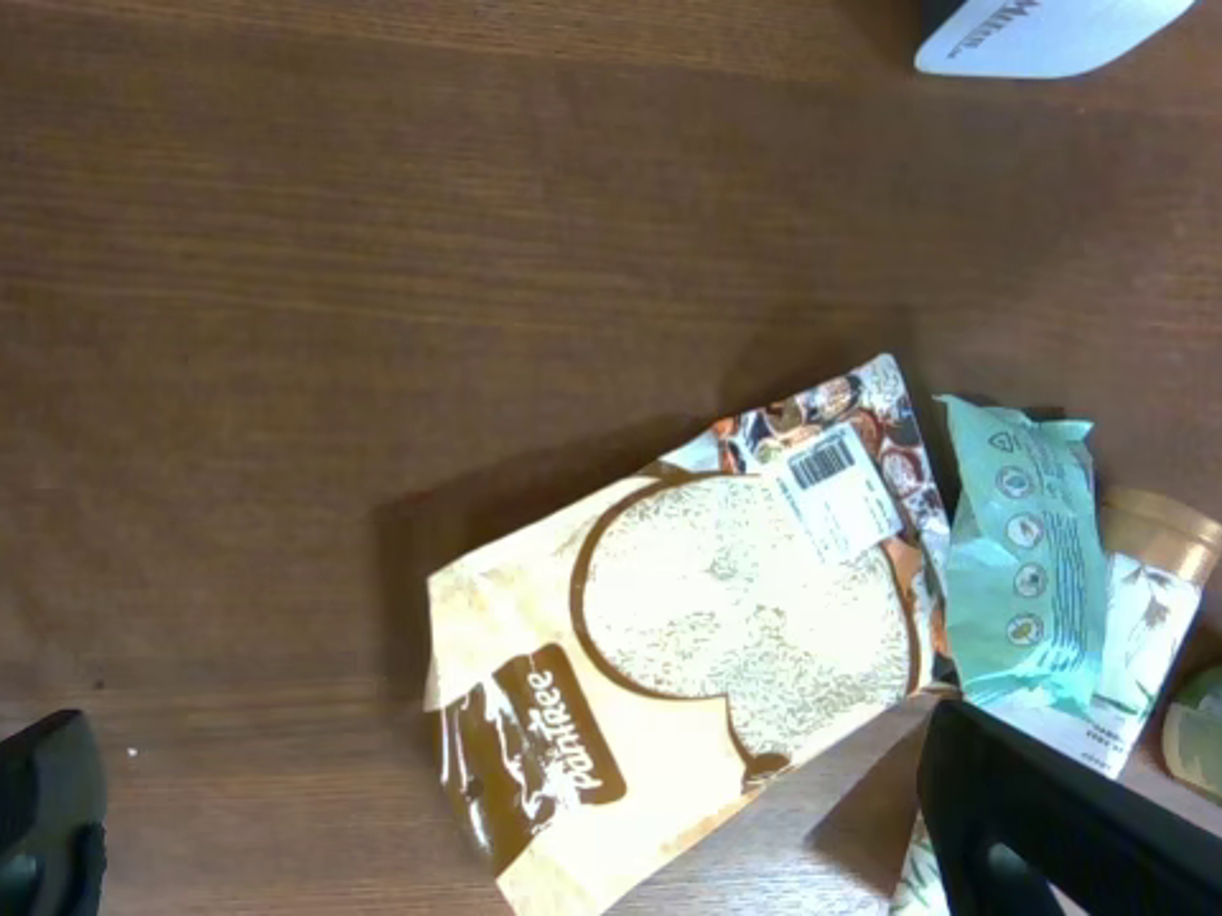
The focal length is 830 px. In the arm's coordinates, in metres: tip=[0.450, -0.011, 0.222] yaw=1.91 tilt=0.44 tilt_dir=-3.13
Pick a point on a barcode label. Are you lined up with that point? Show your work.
Barcode label: pixel (815, 466)
Where the gripper would land: (423, 523)
Gap right in the picture ≈ 0.156 m
Gap up in the picture ≈ 0.024 m
Picture right, in the arm's axes = (cos(yaw), sin(yaw)) = (cos(1.91), sin(1.91)) = (-0.333, 0.943)
Picture up, in the arm's axes = (-sin(yaw), cos(yaw)) = (-0.943, -0.333)
Move = gap right × picture right + gap up × picture up = 0.156 × (-0.333, 0.943) + 0.024 × (-0.943, -0.333) = (-0.075, 0.139) m
New position = tip + move = (0.450, -0.011) + (-0.075, 0.139) = (0.375, 0.128) m
Distance to move = √((-0.075)² + 0.139²) = 0.158 m
Lined up (within 0.02 m)? 0.158 ≥ 0.02, so no
